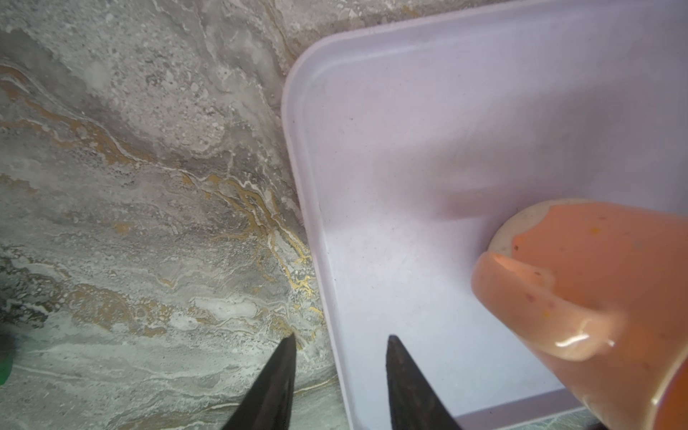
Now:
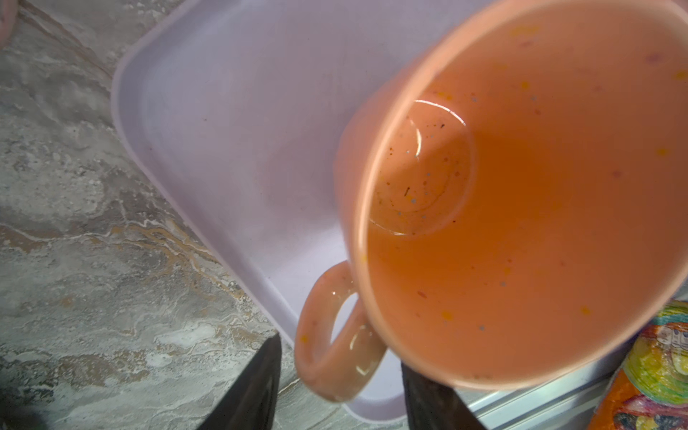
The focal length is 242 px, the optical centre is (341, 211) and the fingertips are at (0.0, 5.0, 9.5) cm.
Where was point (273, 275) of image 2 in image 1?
[339, 277]
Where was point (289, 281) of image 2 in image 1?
[351, 289]
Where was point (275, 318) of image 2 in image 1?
[330, 319]
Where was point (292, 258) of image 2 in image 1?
[364, 268]
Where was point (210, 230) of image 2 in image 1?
[311, 216]
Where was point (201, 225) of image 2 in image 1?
[308, 208]
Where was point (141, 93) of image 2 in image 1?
[313, 72]
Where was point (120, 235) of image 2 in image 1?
[214, 185]
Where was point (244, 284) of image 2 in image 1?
[320, 278]
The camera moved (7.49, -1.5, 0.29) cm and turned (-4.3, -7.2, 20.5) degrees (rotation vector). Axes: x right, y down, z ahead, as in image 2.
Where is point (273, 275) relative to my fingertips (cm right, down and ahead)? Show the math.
Match in image 1: (339, 277)
Lens distortion: small
With the camera's turn undone = (339, 277) rotated by (4.3, 7.2, -20.5) degrees = (389, 250)
Disparity in x = 389 − 273 = 116 px
Pixels from centre = 389 − 341 = 48 px
Depth = (focal length × move right − pixels from centre × move ahead) / disparity = (242 × 7.49 − 48 × 0.29) / 116 = (1812.58 − 13.92) / 116 = 1798.66 / 116 = 15.5 cm
Right of the camera ≈ -4.3 cm
Down from the camera ≈ 3.9 cm
From the fingertips = (right, down, depth) − fingertips = (-4.3, 3.9, 15.5) − (0.0, 5.0, 9.5) = (-4.3, -1.1, 6.0) cm
Would closing now pinch that exact spot? no
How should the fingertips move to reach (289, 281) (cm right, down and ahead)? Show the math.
Match in image 1: (351, 289)
Lens distortion: small
With the camera's turn undone = (351, 289) rotated by (4.3, 7.2, -20.5) degrees = (404, 257)
Disparity in x = 404 − 289 = 115 px
Pixels from centre = 404 − 341 = 63 px
Depth = (focal length × move right − pixels from centre × move ahead) / disparity = (242 × 7.49 − 63 × 0.29) / 115 = (1812.58 − 18.27) / 115 = 1794.31 / 115 = 15.6 cm
Right of the camera ≈ -3.3 cm
Down from the camera ≈ 4.3 cm
From the fingertips = (right, down, depth) − fingertips = (-3.3, 4.3, 15.6) − (0.0, 5.0, 9.5) = (-3.3, -0.7, 6.1) cm
Would closing now pinch that exact spot? no
